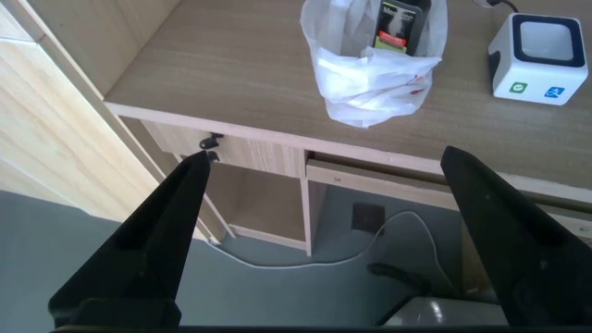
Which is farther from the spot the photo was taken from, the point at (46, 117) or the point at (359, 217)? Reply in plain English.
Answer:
The farther one is the point at (359, 217).
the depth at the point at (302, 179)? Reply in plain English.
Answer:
Looks like 571 millimetres.
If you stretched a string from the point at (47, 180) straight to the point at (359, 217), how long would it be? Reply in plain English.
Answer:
Straight line: 936 millimetres.
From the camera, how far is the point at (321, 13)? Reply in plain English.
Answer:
Close to 480 millimetres.
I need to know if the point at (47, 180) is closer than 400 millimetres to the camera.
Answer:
No.
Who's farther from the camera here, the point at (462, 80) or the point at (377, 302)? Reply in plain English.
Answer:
The point at (377, 302) sits farther back.
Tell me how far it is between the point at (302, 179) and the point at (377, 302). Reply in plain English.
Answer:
Roughly 564 millimetres.
